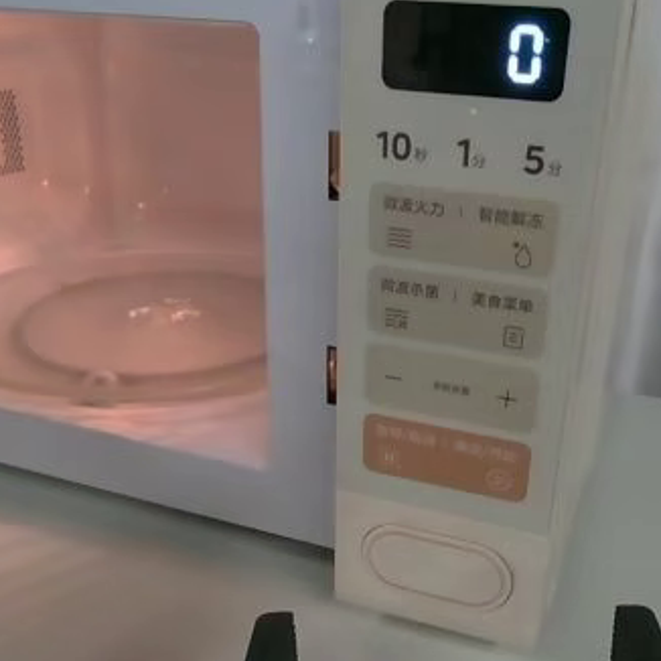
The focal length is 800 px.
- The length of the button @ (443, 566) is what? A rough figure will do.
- About 0.06 metres, I think.
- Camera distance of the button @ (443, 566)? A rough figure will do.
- The depth is 0.29 metres.
